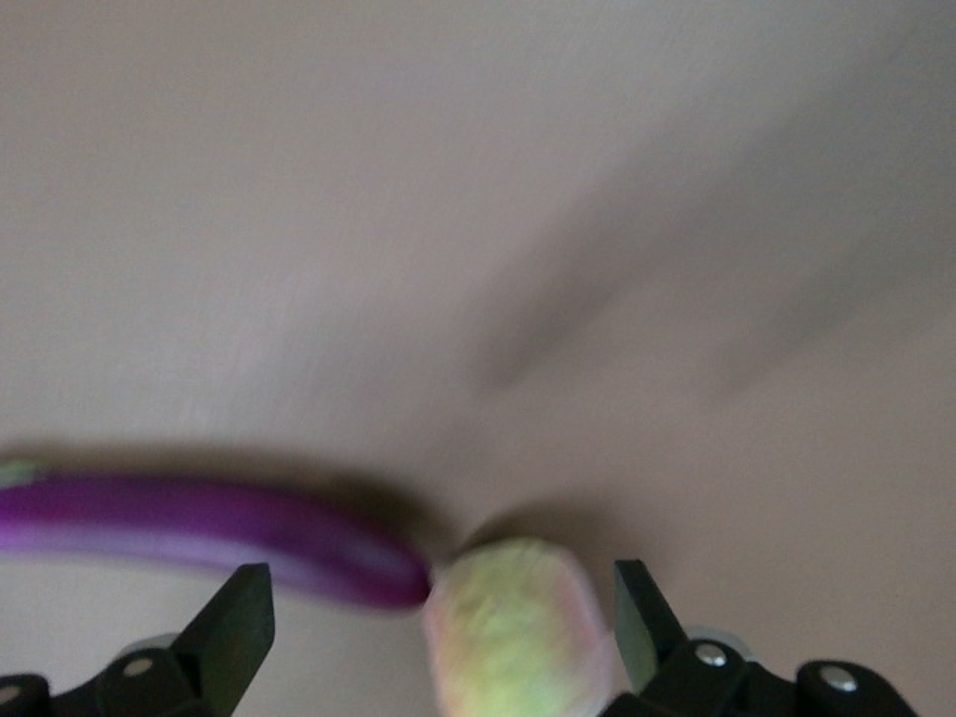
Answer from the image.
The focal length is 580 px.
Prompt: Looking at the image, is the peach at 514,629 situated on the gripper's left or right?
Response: Right, I think.

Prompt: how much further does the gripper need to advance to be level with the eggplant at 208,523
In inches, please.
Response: Something like 3 inches.

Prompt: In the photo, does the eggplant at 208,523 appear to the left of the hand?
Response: yes

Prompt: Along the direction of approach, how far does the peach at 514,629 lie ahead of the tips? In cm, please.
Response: Something like 3 centimetres.

